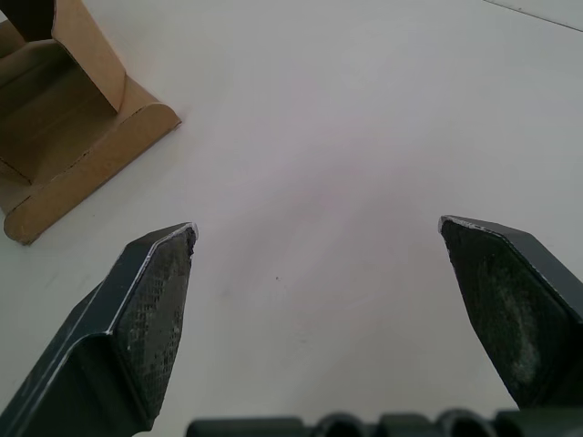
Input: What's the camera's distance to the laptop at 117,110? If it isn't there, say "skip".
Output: skip
Input: I need to know which of the box at 74,119 and pixel 264,308 is farther from the camera. If it isn't there, say "skip".
Output: The box at 74,119.
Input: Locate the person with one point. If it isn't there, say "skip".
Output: skip
